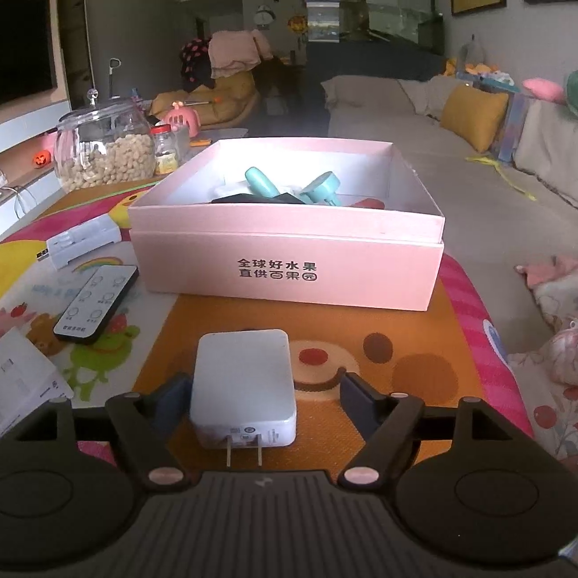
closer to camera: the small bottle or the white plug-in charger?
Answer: white plug-in charger
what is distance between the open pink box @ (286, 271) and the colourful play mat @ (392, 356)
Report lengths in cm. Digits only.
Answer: 8
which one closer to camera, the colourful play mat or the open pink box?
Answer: colourful play mat
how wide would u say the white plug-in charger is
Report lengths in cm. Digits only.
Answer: 4
